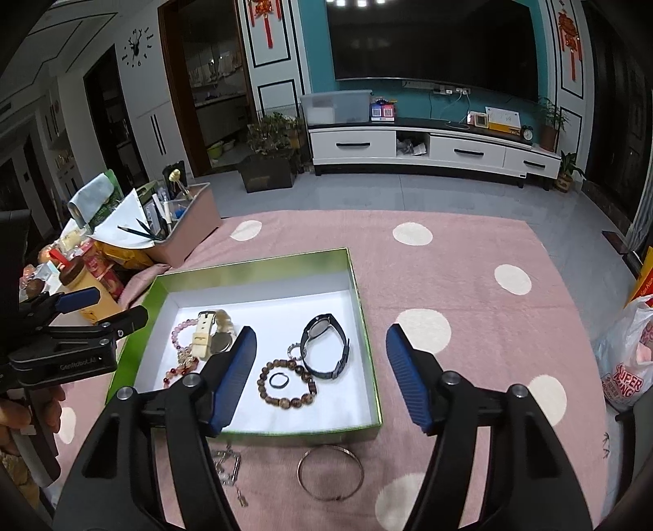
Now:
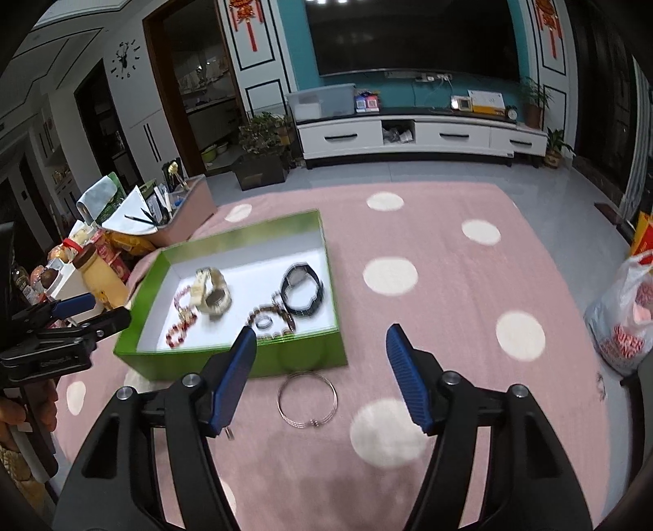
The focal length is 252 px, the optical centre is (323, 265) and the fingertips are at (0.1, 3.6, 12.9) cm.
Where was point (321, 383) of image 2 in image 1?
[346, 457]
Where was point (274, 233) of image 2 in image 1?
[292, 269]
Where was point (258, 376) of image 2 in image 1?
[275, 445]
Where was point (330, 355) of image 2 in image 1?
[358, 433]
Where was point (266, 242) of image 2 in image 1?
[283, 278]
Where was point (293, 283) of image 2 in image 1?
[313, 335]
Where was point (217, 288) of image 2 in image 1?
[222, 330]
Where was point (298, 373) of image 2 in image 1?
[321, 446]
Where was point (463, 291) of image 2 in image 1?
[497, 353]
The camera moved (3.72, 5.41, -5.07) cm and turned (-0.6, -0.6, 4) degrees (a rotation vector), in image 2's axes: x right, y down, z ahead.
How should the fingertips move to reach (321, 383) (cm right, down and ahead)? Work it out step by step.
Same point in image 1: (346, 457)
Lens distortion: too large to triangulate
Estimated depth ~ 23.7 cm
Right of the camera ~ -0.2 cm
Down from the camera ~ 12.0 cm
From the fingertips = (right, down, depth) - fingertips = (-0.2, 12.0, 23.7) - (0.1, 3.6, 12.9) = (-0.3, 8.4, 10.8) cm
Between the fingers? no
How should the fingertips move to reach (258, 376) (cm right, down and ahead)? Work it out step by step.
Same point in image 1: (275, 445)
Lens distortion: too large to triangulate
Estimated depth ~ 24.5 cm
Right of the camera ~ -7.0 cm
Down from the camera ~ 11.9 cm
From the fingertips = (right, down, depth) - fingertips = (-7.0, 11.9, 24.5) - (0.1, 3.6, 12.9) = (-7.1, 8.3, 11.6) cm
Between the fingers? no
